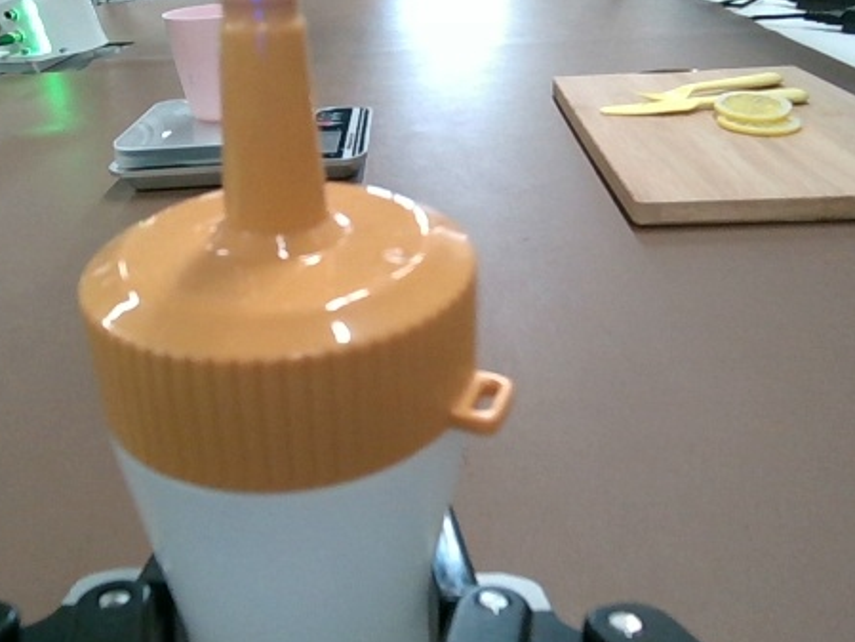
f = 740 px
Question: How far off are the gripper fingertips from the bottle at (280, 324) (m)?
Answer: 0.093

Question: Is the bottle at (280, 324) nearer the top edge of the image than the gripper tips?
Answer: yes

